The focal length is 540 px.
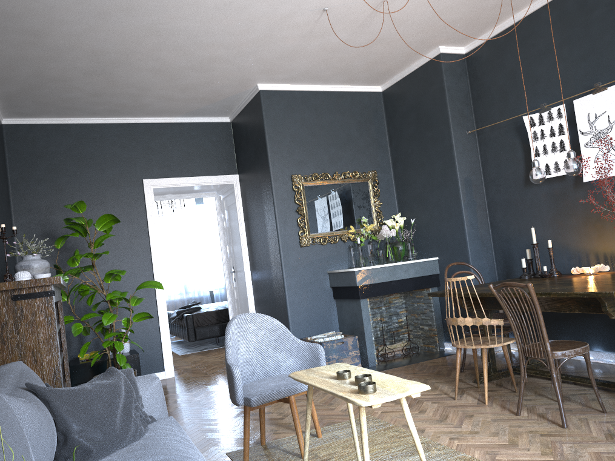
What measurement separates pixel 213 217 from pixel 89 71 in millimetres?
6467

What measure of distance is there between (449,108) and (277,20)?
1957mm

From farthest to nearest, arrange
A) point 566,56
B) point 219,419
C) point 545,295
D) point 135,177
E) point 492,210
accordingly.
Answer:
point 135,177
point 492,210
point 566,56
point 219,419
point 545,295

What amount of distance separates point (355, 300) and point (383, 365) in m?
0.68

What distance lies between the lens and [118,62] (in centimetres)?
464

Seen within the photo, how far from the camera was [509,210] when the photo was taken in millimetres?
5020

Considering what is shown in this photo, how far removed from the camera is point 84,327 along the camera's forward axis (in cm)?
505

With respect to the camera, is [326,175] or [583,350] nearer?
[583,350]

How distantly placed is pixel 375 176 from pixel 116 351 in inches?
129

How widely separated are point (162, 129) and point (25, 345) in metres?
4.03

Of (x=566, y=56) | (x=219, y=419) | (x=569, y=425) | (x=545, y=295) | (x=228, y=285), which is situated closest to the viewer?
(x=569, y=425)

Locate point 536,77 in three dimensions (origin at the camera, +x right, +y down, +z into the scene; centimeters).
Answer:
(196, -131, 462)

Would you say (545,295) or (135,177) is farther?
(135,177)

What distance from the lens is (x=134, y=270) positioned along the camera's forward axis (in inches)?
238

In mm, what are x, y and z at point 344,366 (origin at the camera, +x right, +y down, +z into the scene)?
(181, 666, 2624)

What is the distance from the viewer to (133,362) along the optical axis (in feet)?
17.9

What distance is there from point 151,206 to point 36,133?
1415mm

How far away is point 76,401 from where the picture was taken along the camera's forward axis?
204 centimetres

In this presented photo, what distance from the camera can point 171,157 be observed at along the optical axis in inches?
250

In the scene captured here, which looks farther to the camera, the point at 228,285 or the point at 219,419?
the point at 228,285

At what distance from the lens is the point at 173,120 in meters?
6.41

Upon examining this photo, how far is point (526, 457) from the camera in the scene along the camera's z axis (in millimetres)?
2586

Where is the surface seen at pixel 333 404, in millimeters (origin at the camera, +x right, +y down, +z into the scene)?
(195, 1305, 3999)
